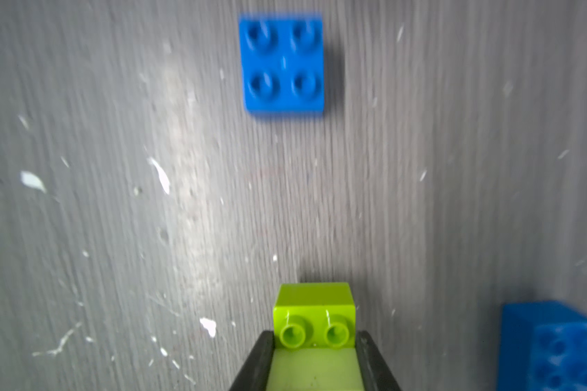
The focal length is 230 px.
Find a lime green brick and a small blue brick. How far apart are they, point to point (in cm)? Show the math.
Lime green brick: pixel (315, 309), depth ≈ 8.8 cm
Small blue brick: pixel (281, 44), depth ≈ 8.7 cm
Gap across the image ≈ 9.4 cm
Depth gap = 8.8 − 8.7 = 0.1 cm
Distance = √(gap across the image² + depth gap²) = √(9.4² + 0.1²) = 9.4 cm
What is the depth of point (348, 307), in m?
0.088
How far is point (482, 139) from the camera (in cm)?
11.2
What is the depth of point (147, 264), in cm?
11.8
